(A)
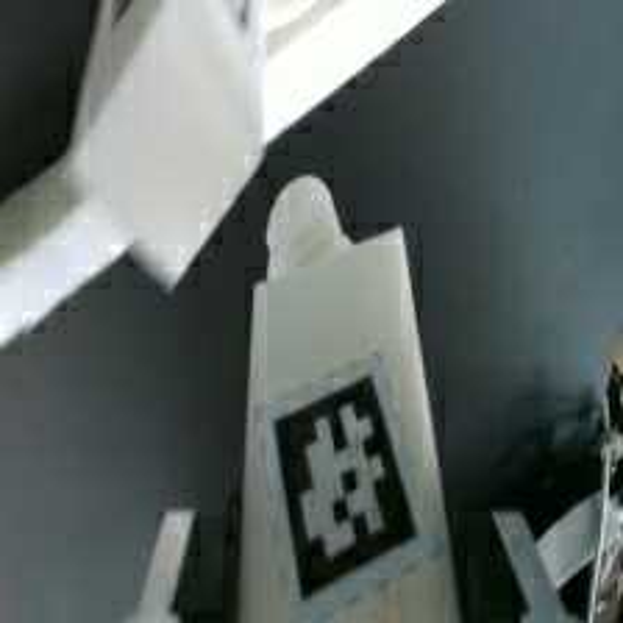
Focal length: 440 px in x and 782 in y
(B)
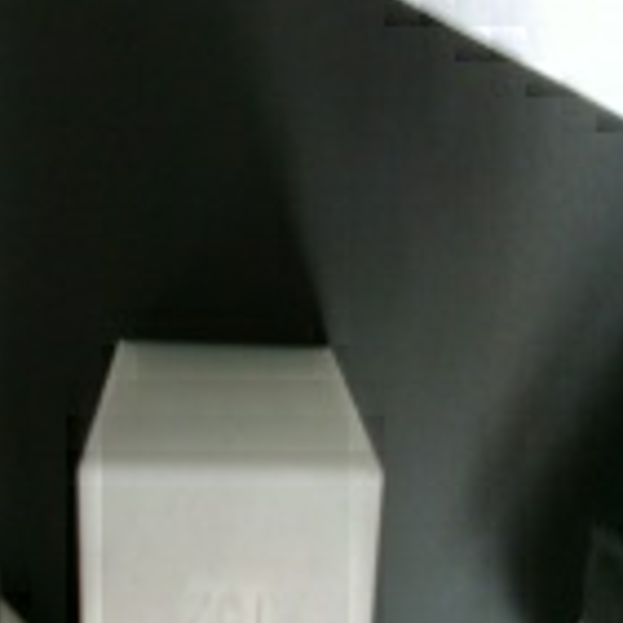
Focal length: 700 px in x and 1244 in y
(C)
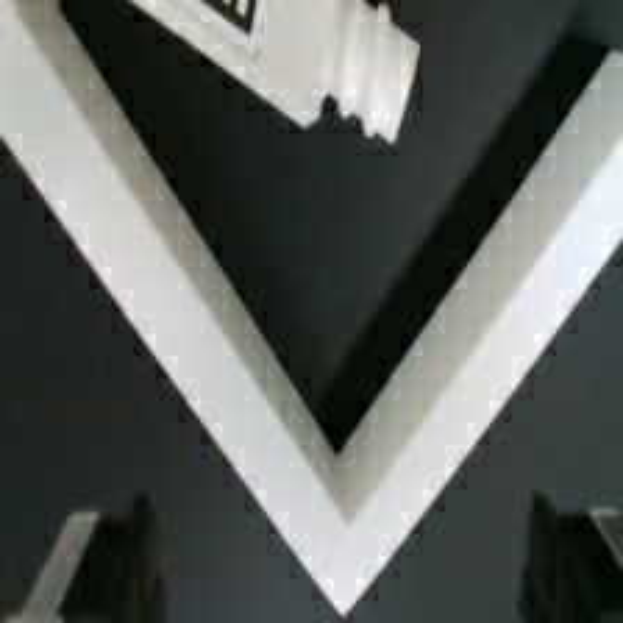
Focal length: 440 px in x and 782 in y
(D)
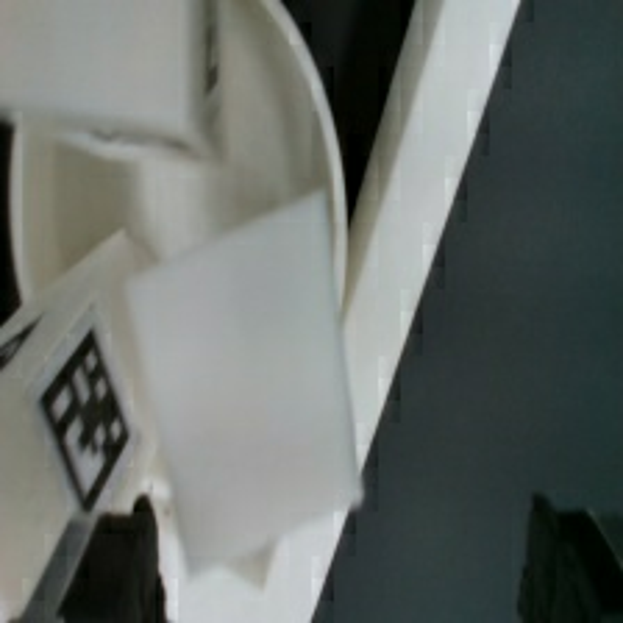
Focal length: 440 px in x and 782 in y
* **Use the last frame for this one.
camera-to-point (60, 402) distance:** 10.8 cm
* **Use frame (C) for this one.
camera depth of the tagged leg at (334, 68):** 14.4 cm
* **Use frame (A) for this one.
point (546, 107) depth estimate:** 27.2 cm
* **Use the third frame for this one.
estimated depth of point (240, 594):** 21.7 cm
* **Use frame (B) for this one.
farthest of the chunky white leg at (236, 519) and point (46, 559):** Point (46, 559)
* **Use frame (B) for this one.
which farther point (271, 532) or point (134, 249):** Point (134, 249)
